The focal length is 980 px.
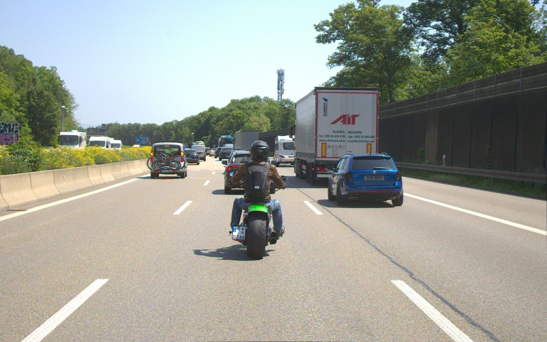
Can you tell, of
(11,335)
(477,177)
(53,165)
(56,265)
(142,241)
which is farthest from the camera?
(477,177)

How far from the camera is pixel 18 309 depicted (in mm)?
9309

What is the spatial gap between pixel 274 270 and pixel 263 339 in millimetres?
4489

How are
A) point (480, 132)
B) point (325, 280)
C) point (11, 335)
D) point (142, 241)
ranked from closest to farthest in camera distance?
point (11, 335)
point (325, 280)
point (142, 241)
point (480, 132)

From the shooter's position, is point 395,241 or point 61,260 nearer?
point 61,260

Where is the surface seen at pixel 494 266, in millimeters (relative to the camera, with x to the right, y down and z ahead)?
(2955, 1310, 12955)

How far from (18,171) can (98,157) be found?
11199mm

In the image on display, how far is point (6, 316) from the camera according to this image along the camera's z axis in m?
8.85

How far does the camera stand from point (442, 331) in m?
8.43

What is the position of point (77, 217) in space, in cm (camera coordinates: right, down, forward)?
(-431, 110, 2162)

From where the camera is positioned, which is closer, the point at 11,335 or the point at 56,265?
the point at 11,335

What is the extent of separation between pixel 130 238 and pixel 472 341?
9.48m

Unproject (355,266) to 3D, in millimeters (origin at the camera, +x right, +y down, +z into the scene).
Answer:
(1111, 1301, 12860)

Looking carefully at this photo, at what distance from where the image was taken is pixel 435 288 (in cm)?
1099

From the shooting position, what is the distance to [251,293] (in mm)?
10378

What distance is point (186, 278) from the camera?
11.6m

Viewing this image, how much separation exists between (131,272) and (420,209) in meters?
14.2

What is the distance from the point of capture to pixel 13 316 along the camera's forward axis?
8.91 meters

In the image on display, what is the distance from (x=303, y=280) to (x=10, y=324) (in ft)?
13.0

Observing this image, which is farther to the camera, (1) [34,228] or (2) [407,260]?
(1) [34,228]

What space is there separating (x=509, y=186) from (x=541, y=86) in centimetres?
474

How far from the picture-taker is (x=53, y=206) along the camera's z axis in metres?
25.3

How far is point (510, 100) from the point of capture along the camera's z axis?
4398cm
